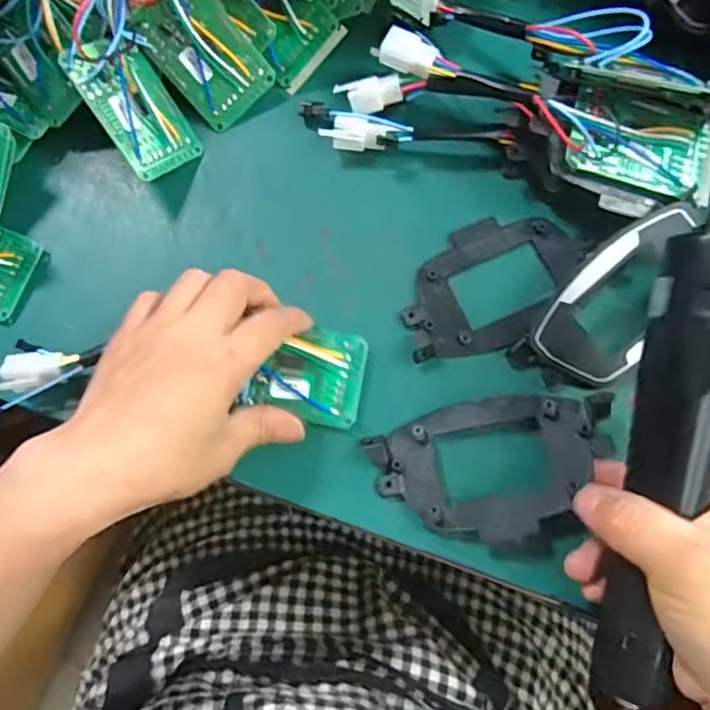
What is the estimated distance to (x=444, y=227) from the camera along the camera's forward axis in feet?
1.126

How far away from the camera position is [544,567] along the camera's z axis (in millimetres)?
297

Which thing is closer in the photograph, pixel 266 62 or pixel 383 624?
pixel 266 62

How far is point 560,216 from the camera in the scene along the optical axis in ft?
1.122

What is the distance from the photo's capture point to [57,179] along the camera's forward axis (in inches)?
14.10

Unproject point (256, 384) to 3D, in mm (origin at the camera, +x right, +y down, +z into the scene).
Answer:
(-52, 15, 318)

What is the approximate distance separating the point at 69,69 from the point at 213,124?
0.263 feet

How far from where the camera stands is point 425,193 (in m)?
0.350

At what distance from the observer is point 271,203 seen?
351 millimetres

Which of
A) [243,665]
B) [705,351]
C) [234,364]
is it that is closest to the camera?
[705,351]

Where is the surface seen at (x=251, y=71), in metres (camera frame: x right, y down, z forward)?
(-0.061, -0.168, 0.355)

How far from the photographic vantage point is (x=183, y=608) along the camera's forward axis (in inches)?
17.39

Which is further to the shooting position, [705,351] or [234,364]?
[234,364]

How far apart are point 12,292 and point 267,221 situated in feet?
0.486

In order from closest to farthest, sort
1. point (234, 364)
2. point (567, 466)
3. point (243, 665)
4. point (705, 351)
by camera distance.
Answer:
point (705, 351)
point (234, 364)
point (567, 466)
point (243, 665)

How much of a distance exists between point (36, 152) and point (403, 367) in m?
0.251

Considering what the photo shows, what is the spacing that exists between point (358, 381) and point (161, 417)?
4.26 inches

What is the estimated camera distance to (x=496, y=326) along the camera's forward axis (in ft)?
1.077

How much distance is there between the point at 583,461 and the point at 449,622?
251 mm

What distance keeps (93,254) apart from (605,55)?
0.298m

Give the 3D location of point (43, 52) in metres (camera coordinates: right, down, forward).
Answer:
(-0.174, -0.170, 0.333)

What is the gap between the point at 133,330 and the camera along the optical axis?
0.282 meters

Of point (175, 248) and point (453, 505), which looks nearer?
point (453, 505)
